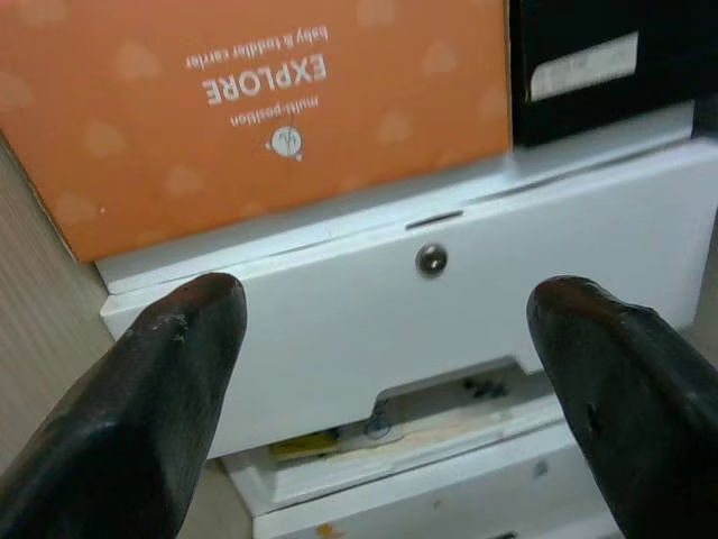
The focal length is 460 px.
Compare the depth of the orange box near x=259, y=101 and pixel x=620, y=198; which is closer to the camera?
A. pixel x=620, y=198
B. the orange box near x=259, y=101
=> B
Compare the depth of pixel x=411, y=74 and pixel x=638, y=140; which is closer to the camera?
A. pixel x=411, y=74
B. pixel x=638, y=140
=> A
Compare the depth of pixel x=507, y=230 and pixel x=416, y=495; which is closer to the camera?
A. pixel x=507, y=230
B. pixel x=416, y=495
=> A
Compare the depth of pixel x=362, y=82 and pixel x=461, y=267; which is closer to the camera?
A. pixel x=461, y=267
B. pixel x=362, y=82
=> B
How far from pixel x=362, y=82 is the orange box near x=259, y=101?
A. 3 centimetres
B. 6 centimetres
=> B
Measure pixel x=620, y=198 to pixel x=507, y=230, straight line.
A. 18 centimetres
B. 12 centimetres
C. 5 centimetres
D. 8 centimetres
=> D
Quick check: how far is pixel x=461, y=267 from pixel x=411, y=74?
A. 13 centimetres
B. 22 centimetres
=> A
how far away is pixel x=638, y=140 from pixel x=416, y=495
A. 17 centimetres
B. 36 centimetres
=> B
